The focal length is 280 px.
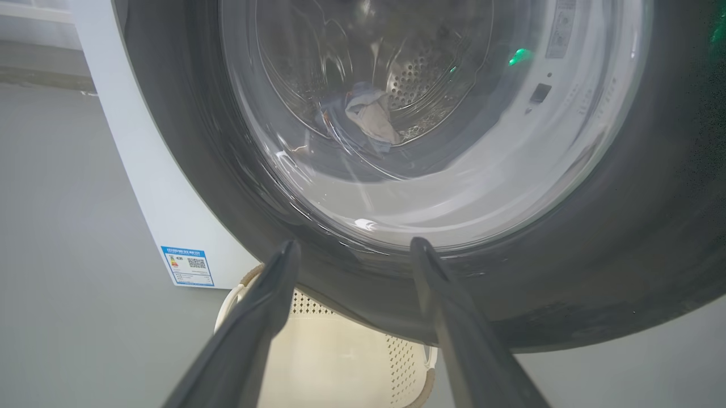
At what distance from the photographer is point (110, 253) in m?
0.530

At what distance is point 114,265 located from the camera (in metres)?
0.514

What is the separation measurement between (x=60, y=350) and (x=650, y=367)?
1.087 m

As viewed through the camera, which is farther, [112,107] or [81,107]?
[81,107]

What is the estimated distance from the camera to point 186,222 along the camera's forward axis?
1.279 feet

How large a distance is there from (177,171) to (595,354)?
2.697 feet

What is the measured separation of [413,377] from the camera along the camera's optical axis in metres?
0.399

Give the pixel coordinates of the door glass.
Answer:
[368,116]

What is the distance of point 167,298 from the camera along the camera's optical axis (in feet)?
1.608

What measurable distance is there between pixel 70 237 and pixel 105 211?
80 millimetres

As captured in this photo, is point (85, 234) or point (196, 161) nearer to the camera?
point (196, 161)

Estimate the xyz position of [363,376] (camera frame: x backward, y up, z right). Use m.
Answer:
(-0.462, -0.301, 0.002)

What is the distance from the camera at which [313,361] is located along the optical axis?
47.0cm

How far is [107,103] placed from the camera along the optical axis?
0.910 ft

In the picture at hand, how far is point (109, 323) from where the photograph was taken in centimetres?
43.9

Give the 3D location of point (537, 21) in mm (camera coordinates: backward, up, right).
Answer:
(-273, 179, 178)

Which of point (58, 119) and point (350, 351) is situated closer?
point (350, 351)

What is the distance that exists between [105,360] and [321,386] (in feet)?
1.091
